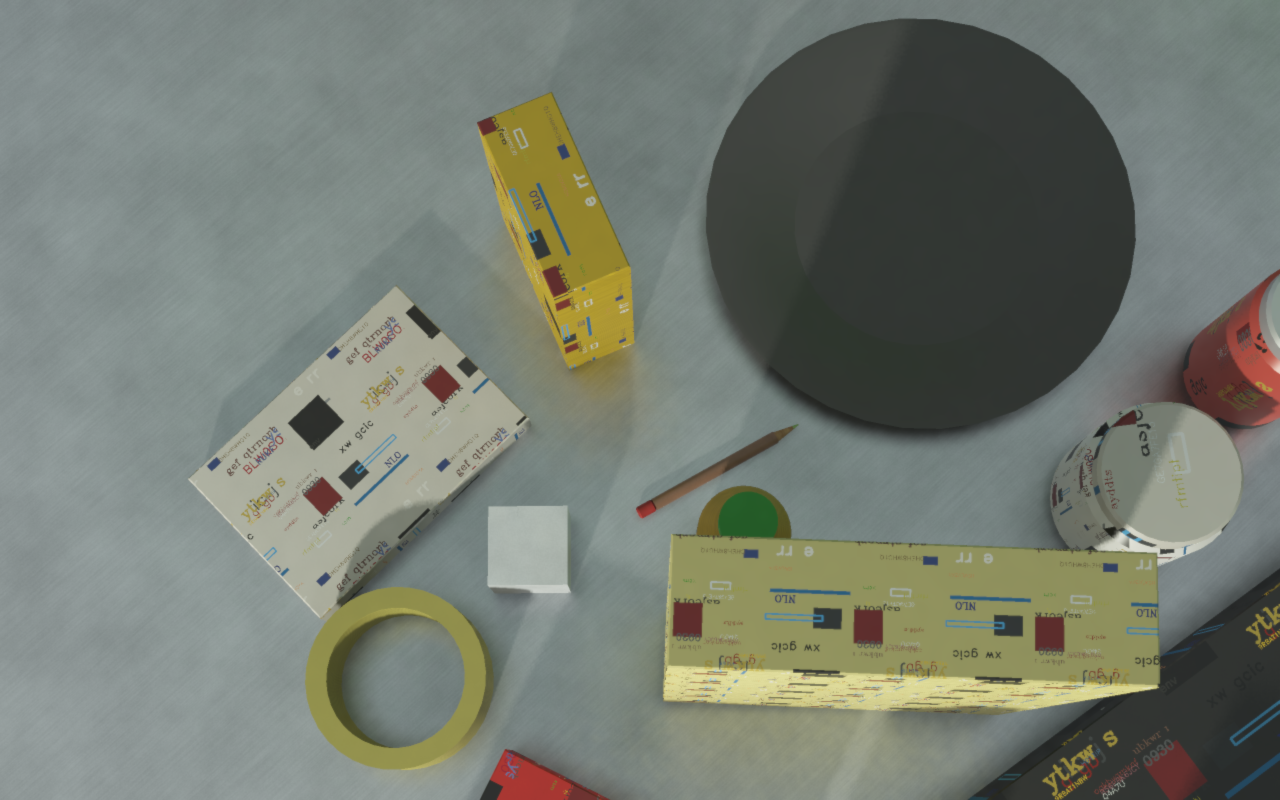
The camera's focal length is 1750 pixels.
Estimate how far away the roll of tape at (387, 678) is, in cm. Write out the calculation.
True size ≈ 10.3 cm
Edge pixels: (305, 678), (493, 678)
Size in the image = 493 - 305 = 188 px
Distance from the camera = focal length · true size / size in the image = 1750 · 10.3 / 188 = 95.9 cm
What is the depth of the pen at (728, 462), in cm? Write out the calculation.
True size ≈ 10.8 cm
Edge pixels: (638, 513), (798, 424)
Size in the image = √((798 - 638)² + (513 - 424)²) = 183 px
Distance from the camera = focal length · true size / size in the image = 1750 · 10.8 / 183 = 103.3 cm
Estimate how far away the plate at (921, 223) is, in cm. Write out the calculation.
True size ≈ 25.4 cm
Edge pixels: (706, 223), (1134, 223)
Size in the image = 1134 - 706 = 428 px
Distance from the camera = focal length · true size / size in the image = 1750 · 25.4 / 428 = 103.9 cm
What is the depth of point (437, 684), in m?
1.006
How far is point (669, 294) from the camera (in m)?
1.053
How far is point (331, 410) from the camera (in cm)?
101.5
